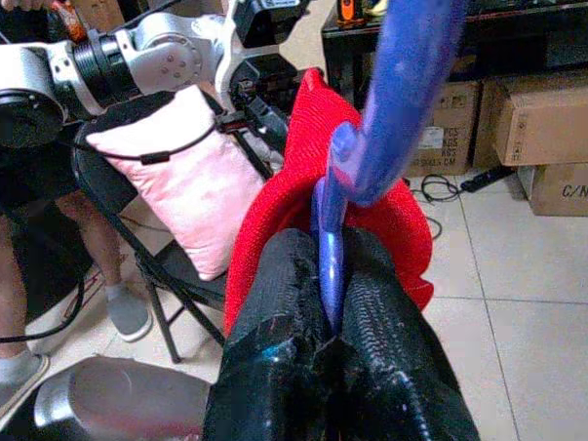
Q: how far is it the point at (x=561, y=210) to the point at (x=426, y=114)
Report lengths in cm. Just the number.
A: 137
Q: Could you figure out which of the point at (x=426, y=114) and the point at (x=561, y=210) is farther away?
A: point at (x=561, y=210)
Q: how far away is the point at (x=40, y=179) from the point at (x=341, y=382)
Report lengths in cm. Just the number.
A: 104
